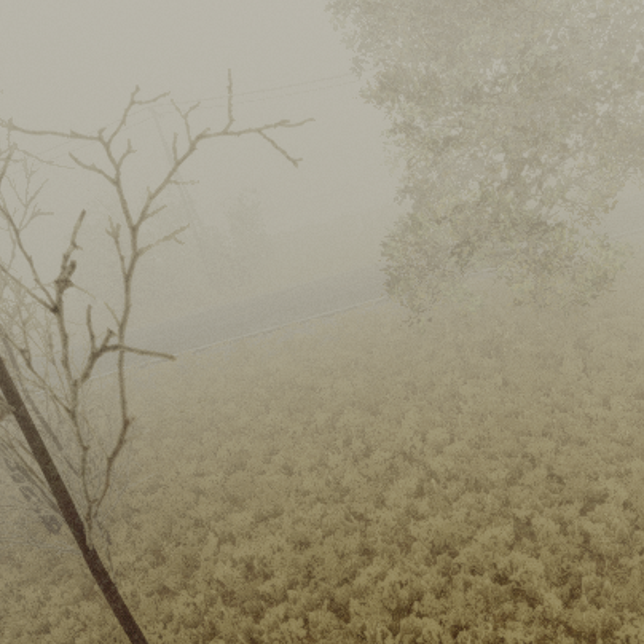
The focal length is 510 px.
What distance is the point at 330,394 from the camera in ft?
52.5

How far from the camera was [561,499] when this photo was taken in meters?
9.41

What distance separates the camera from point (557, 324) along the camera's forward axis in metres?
16.2

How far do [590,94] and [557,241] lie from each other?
3.53 m

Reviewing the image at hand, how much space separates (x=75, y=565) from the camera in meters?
11.4

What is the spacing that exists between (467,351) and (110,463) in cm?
1186

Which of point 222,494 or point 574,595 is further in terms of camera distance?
point 222,494

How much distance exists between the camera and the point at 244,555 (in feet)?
33.0

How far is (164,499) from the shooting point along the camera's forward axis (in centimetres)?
1279

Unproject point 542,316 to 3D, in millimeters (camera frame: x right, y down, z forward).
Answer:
(7574, -125, 17106)

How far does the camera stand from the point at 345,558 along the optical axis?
8.77 m

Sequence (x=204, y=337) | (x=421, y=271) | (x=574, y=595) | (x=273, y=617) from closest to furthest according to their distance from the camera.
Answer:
(x=574, y=595)
(x=273, y=617)
(x=421, y=271)
(x=204, y=337)

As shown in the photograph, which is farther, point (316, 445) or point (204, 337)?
point (204, 337)

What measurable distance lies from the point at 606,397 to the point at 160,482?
11434 millimetres

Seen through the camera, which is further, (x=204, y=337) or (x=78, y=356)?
(x=78, y=356)

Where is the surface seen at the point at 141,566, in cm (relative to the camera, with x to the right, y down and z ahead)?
(-385, 527, 1076)

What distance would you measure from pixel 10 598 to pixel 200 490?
444 centimetres

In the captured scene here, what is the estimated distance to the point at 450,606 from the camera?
24.8 ft

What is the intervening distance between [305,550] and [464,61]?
12.0 metres

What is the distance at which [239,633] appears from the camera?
8.09m

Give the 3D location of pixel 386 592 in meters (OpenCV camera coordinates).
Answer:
(1.07, 4.46, 8.00)

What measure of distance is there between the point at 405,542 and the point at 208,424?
8603 mm

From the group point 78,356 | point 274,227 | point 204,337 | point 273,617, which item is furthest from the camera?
point 274,227
